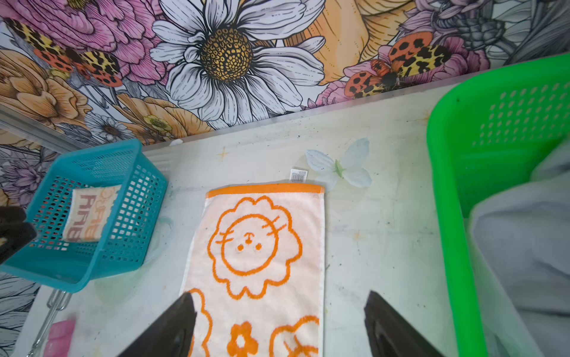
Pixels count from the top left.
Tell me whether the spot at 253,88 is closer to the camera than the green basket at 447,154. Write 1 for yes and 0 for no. 0
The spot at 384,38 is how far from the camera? Approx. 28.7 cm.
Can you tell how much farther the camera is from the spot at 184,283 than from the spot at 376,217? Approx. 8.1 cm.
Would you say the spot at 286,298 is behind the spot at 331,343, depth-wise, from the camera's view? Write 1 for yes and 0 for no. 1
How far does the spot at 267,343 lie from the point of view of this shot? Approx. 27.4 cm.
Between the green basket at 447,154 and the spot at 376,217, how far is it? Approx. 11.6 cm.
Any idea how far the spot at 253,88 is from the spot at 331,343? Approx. 40.3 cm.
